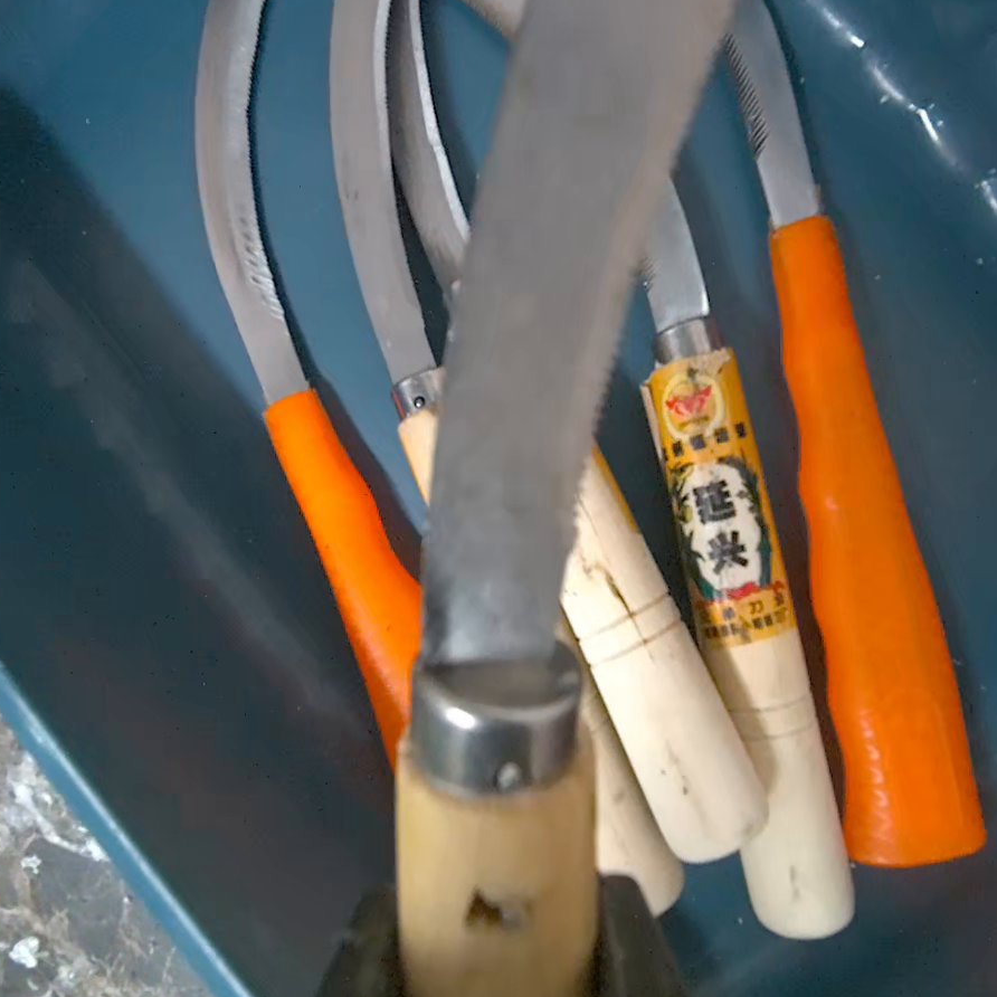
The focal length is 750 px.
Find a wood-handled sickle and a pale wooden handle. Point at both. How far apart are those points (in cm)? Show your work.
Wood-handled sickle: at (461, 896), depth ≈ 6.6 cm
Pale wooden handle: at (528, 989), depth ≈ 6.9 cm
Difference in the image plane ≈ 1.1 cm
Depth difference = 6.9 − 6.6 = 0.3 cm
Straight-line distance = √(difference in the image plane² + depth difference²) = √(1.1² + 0.3²) = 1.1 cm
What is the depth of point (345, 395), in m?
0.205
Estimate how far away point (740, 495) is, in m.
0.171
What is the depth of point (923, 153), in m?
0.183
